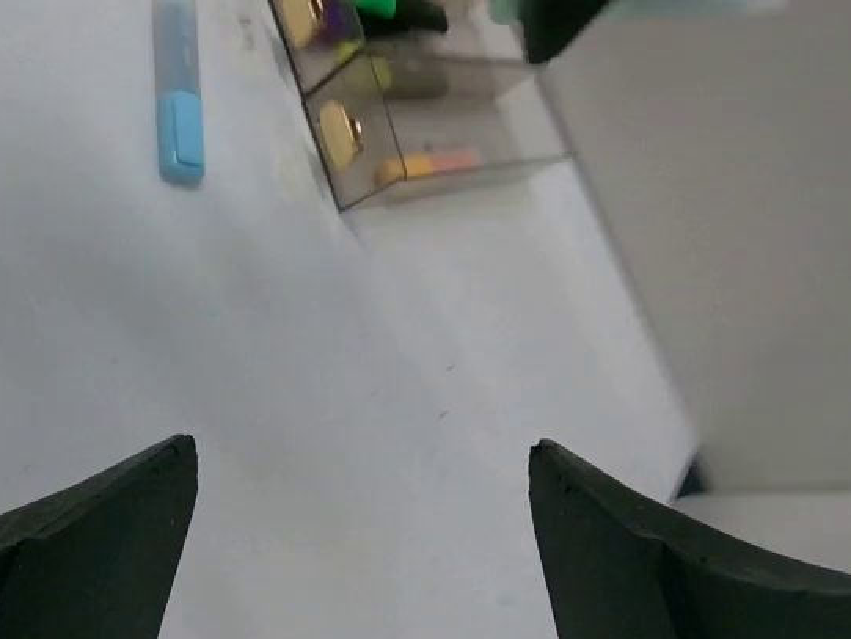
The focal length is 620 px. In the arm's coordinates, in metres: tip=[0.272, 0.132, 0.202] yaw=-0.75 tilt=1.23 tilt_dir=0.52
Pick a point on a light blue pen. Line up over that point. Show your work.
Light blue pen: at (176, 54)
Going straight down, the gripper lands at: (114, 488)
Offset right in the picture ~ 0.001 m
Offset up in the picture ~ 0.238 m
Picture right, in the arm's axes = (cos(yaw), sin(yaw)) = (cos(-0.75), sin(-0.75)) = (0.732, -0.682)
Picture up, in the arm's axes = (-sin(yaw), cos(yaw)) = (0.682, 0.732)
Move = offset right * picture right + offset up * picture up = 0.001 * (0.732, -0.682) + 0.238 * (0.682, 0.732) = (0.163, 0.174) m
Goal = tip + move = (0.272, 0.132) + (0.163, 0.174) = (0.435, 0.306) m
Length of the move = sqrt(0.163**2 + 0.174**2) = 0.238 m
Lined up before moving (within 0.02 m)? 0.238 >= 0.02, so no
